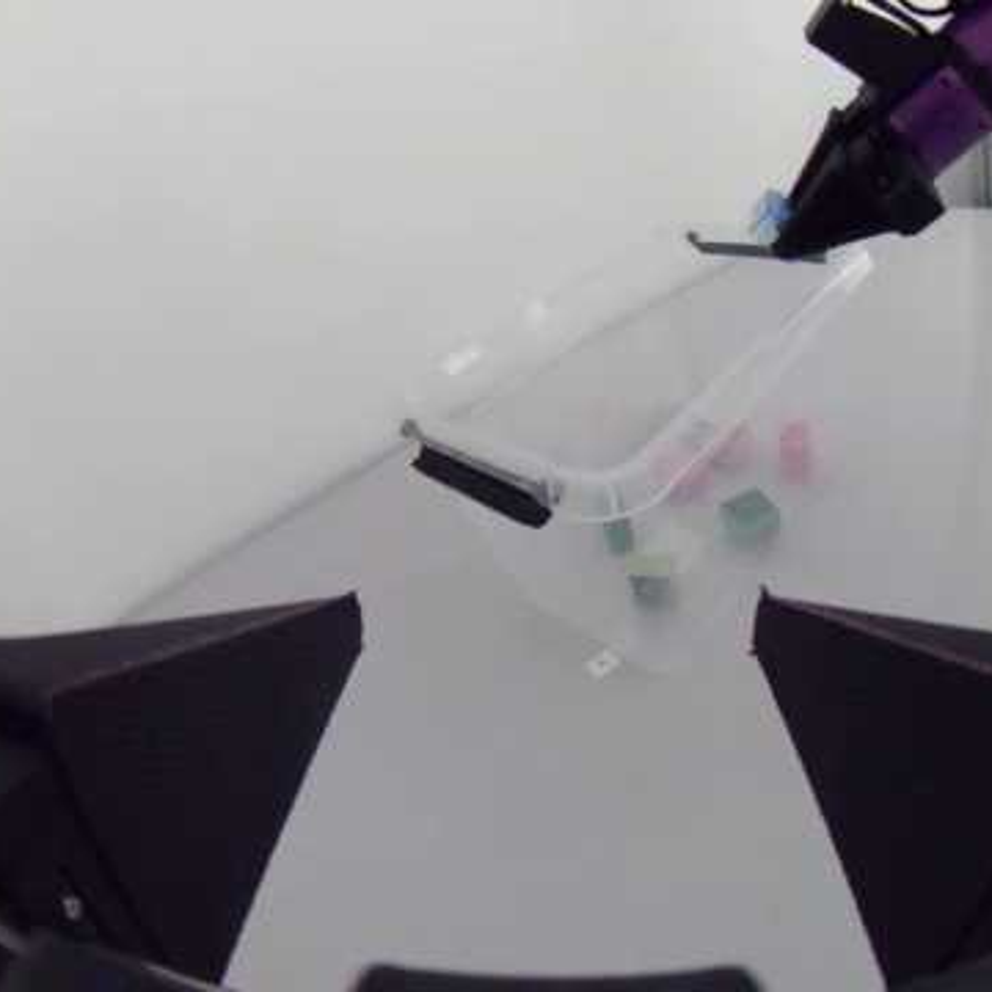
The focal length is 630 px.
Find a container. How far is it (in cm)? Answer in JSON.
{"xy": [632, 417], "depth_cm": 49.3}
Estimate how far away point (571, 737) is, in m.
0.338
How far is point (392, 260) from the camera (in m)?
0.593
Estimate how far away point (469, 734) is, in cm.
35.6
